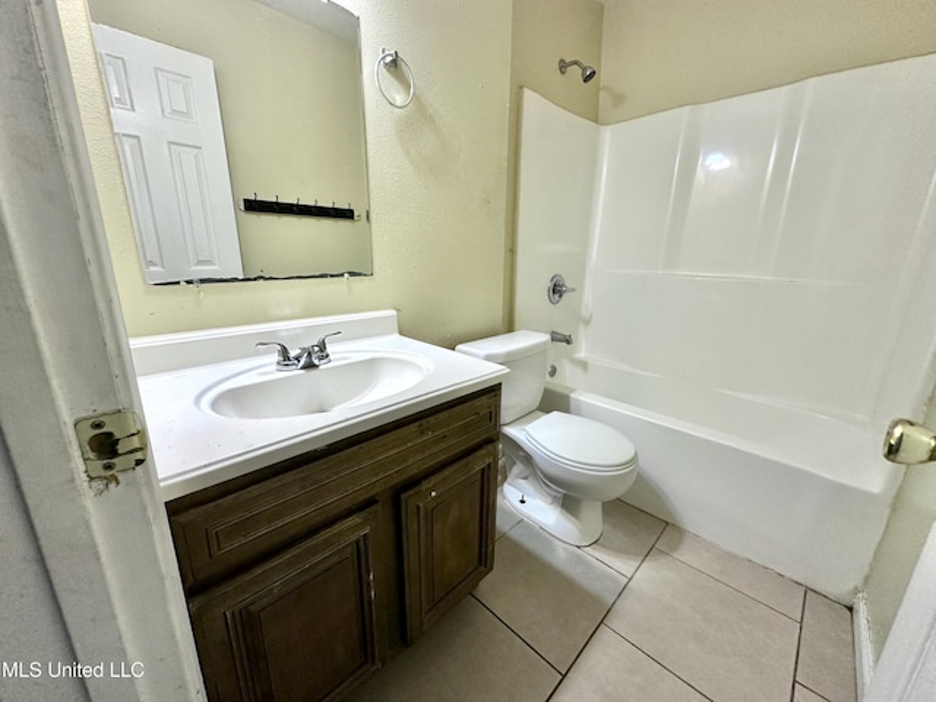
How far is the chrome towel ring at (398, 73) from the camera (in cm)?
115.4
